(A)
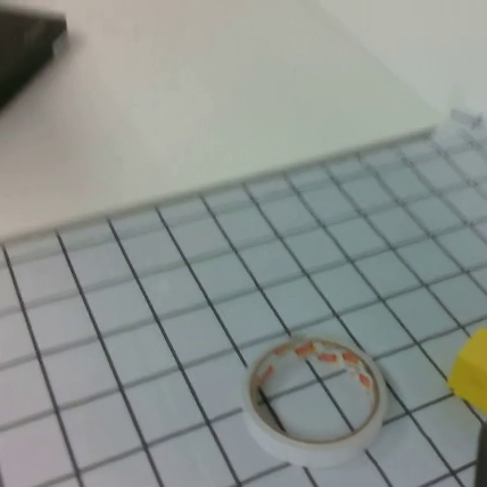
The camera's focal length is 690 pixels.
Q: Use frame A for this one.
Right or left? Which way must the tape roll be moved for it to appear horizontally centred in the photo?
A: Left
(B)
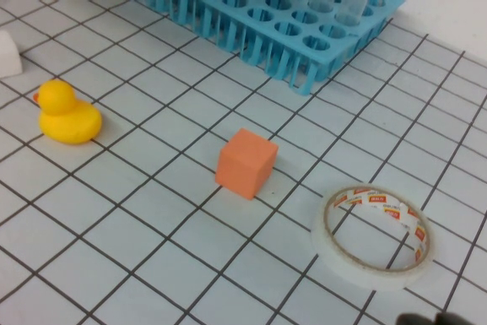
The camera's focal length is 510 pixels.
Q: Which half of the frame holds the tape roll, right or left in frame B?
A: Right
